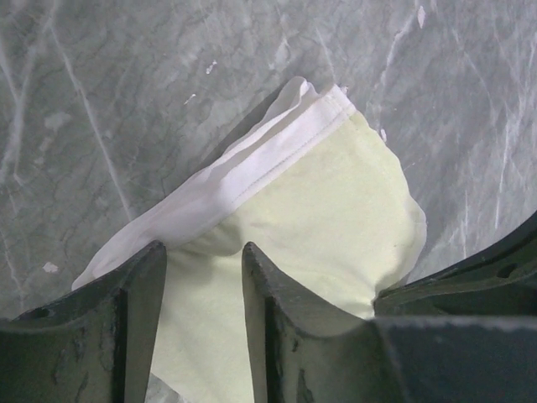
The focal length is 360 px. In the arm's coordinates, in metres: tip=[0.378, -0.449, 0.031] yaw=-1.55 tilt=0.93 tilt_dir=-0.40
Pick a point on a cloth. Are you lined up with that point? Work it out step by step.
Cloth: pixel (301, 192)
Where the gripper would land if it went straight down: (191, 242)
Error right in the image: about 0.058 m
Error up in the image: about 0.021 m
Image right, in the arm's axes = (cos(yaw), sin(yaw)) = (cos(-1.55), sin(-1.55)) = (0.021, -1.000)
Image up, in the arm's axes = (-sin(yaw), cos(yaw)) = (1.000, 0.021)
Move = error right * image right + error up * image up = 0.058 * (0.021, -1.000) + 0.021 * (1.000, 0.021) = (0.022, -0.058) m
Target = tip + move = (0.378, -0.449) + (0.022, -0.058) = (0.400, -0.507) m
Distance to move = sqrt(0.022^2 + (-0.058)^2) = 0.062 m
Lined up (within 0.02 m)? 0.062 >= 0.02, so no
